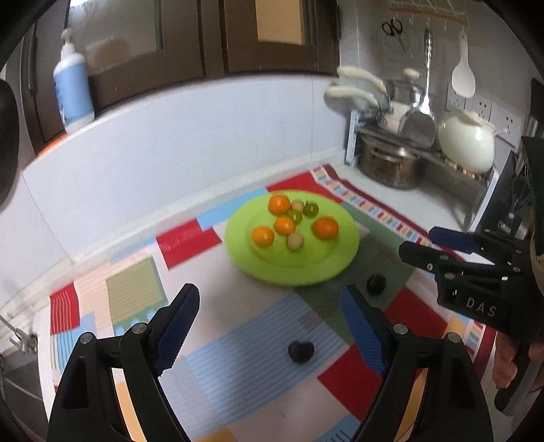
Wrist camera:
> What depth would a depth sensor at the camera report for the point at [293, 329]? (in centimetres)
23.0
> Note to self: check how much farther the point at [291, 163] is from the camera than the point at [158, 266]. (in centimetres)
15.0
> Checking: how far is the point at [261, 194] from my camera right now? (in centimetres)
41.9
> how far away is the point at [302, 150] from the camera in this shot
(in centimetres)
46.6
